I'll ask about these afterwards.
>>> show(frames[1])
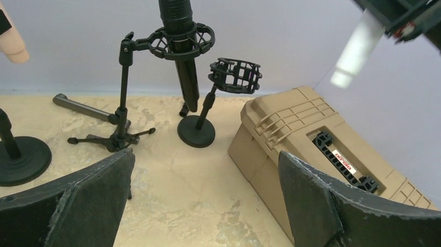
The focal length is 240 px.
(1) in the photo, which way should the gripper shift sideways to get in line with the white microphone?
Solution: Right
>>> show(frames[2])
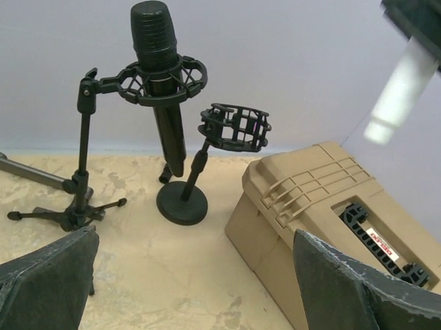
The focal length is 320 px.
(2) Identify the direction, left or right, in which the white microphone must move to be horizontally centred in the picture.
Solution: Left
